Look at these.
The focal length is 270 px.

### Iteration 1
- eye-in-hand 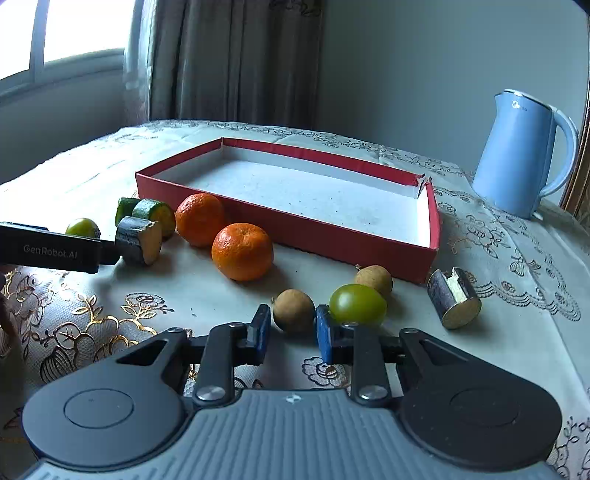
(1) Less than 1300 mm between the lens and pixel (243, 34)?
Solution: Yes.
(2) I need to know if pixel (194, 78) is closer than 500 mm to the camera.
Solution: No.
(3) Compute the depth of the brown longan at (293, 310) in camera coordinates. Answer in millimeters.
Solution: It's roughly 130 mm from the lens.

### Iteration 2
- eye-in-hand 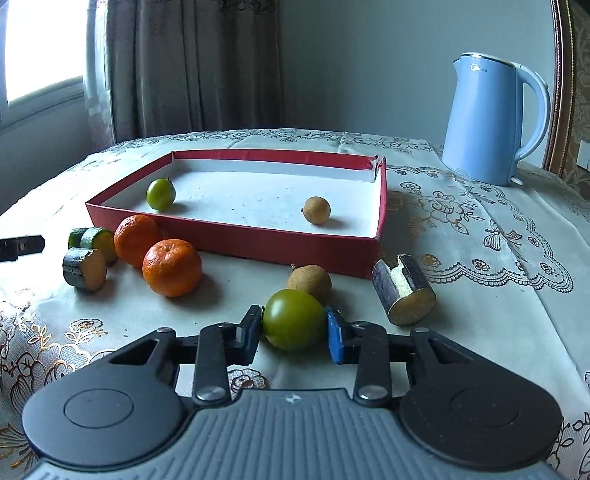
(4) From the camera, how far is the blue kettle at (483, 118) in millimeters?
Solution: That's 344 mm.

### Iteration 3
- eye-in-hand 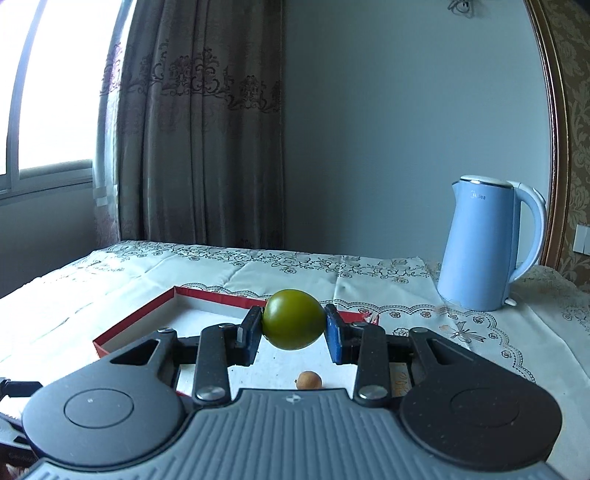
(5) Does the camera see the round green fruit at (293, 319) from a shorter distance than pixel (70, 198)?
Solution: Yes.
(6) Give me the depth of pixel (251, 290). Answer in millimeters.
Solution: It's about 498 mm away.

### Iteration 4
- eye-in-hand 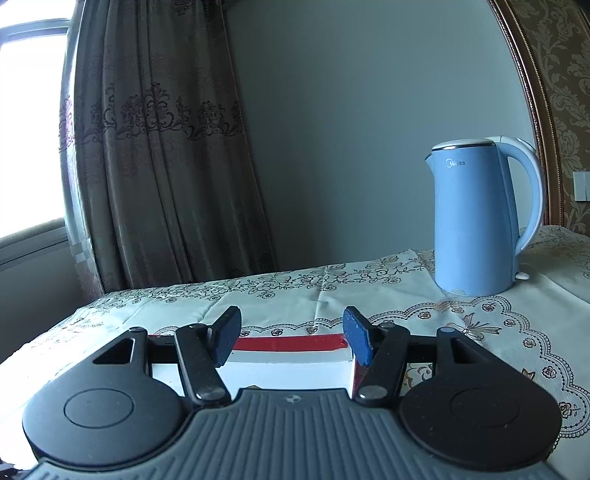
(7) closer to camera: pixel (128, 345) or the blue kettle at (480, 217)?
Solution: Closer: pixel (128, 345)
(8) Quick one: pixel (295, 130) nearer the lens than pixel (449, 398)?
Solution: No.
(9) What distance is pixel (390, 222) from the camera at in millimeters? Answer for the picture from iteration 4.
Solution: 1071 mm or so.

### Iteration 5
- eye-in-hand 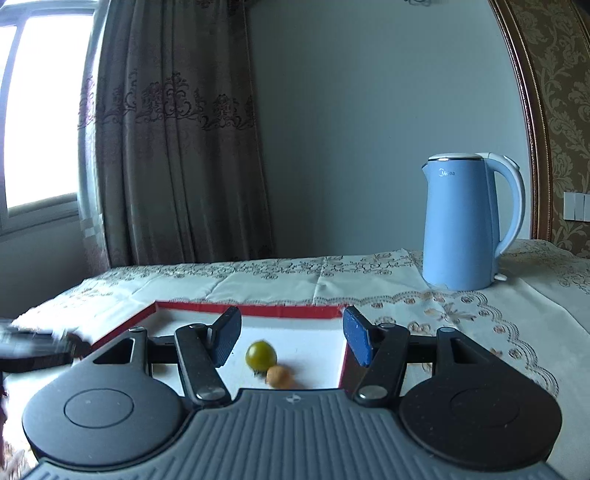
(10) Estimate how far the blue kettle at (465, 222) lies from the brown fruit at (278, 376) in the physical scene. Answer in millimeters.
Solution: Estimated: 366 mm.
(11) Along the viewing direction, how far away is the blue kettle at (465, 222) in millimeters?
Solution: It's roughly 387 mm from the lens.
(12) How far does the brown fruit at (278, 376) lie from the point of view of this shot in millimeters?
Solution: Roughly 246 mm from the viewpoint.
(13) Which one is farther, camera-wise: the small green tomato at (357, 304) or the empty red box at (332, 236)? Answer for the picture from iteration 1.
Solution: I think the empty red box.
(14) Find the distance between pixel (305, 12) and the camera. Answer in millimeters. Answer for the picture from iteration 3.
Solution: Pixel (305, 12) sits about 1086 mm away.
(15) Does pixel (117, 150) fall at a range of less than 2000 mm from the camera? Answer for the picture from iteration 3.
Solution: Yes.
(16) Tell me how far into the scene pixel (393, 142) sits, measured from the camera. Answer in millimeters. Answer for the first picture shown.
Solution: 1130 mm.
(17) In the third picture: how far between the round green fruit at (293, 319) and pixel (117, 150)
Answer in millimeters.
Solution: Looks like 906 mm.
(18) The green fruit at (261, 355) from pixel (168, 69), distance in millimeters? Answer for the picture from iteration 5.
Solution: The distance is about 1135 mm.
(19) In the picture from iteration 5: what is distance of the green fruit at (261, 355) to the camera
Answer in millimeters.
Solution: The depth is 274 mm.
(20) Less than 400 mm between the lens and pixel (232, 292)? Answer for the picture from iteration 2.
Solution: Yes.
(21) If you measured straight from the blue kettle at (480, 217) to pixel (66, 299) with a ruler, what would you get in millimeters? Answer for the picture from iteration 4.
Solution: Roughly 1203 mm in a straight line.
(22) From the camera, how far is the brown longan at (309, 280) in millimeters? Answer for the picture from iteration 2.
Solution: Estimated at 166 mm.
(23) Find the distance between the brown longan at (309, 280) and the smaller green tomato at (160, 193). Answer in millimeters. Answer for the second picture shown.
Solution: Approximately 209 mm.
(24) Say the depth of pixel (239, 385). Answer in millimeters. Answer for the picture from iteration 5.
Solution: The depth is 263 mm.
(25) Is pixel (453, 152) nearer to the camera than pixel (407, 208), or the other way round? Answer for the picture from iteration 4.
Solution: Pixel (453, 152) is closer to the camera.
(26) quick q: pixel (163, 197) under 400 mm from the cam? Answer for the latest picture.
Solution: No.
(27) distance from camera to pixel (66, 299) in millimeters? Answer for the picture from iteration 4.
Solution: Maybe 750 mm.
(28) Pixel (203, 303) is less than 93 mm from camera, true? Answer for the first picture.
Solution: No.
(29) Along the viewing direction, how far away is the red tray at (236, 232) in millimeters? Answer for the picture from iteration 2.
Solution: About 202 mm from the camera.
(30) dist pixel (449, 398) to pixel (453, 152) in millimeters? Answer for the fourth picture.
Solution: I get 380 mm.
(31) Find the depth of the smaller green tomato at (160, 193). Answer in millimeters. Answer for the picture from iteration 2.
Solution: It's roughly 278 mm from the lens.
